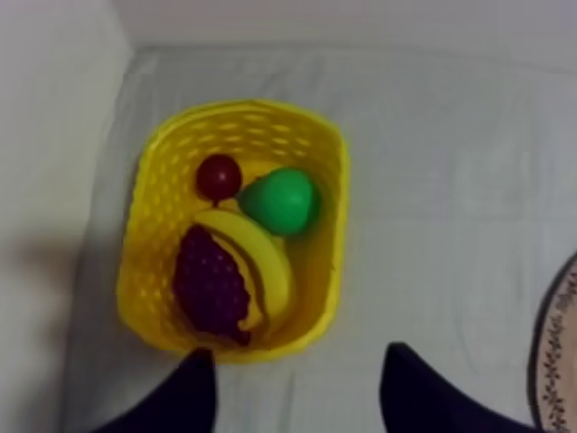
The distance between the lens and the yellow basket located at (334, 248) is 37.7 cm.
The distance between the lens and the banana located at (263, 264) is 41.1 cm.
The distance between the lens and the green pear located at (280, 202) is 41.3 cm.
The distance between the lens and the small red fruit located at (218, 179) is 44.0 cm.
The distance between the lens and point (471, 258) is 45.1 cm.
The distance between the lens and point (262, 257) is 41.3 cm.
